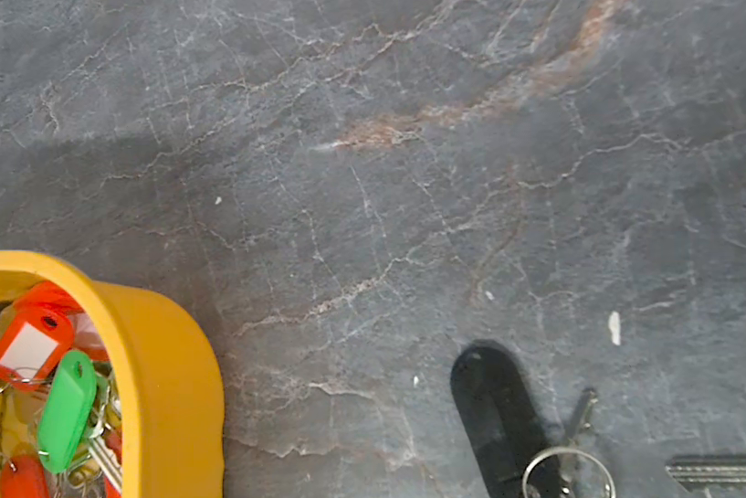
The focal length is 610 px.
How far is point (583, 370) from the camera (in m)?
0.184
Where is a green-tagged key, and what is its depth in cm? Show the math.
Pixel: (77, 379)
Endpoints: (47, 470), (85, 355)
Span in the image = sqrt((85 - 47)^2 + (470 - 355)^2) = 121 px
Physical span: about 4.7 cm
Depth = focal length * physical span / span in the image = 610 * 4.7 / 121 = 23.7 cm
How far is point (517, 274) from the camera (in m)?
0.194
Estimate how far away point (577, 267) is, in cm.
18.8
